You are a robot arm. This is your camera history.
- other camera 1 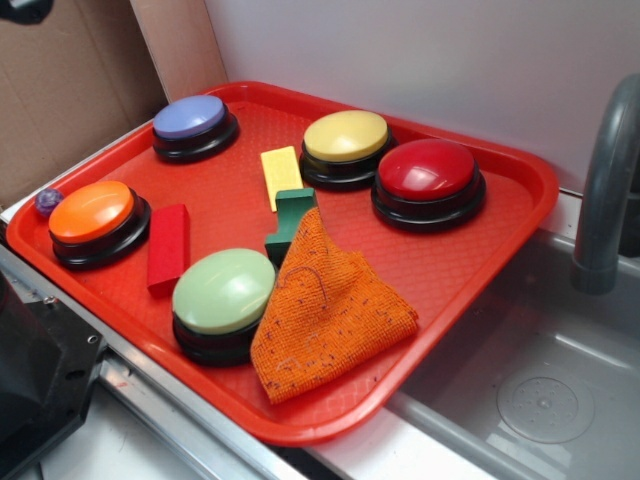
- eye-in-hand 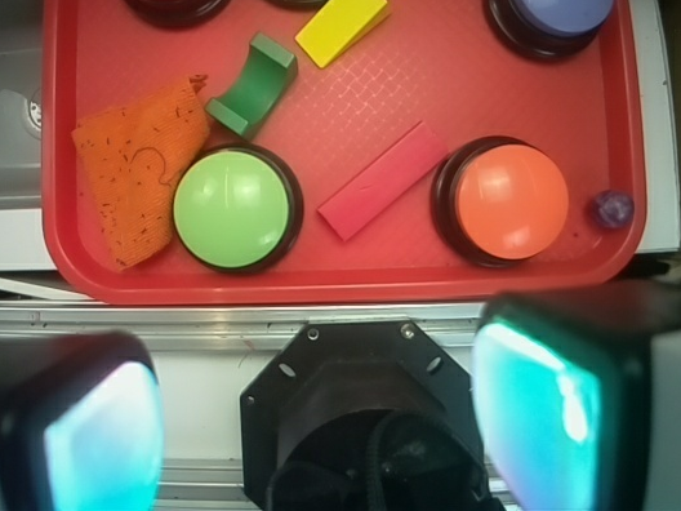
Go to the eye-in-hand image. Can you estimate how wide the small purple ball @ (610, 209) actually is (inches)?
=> The small purple ball @ (610, 209) is approximately 1.1 inches in width.
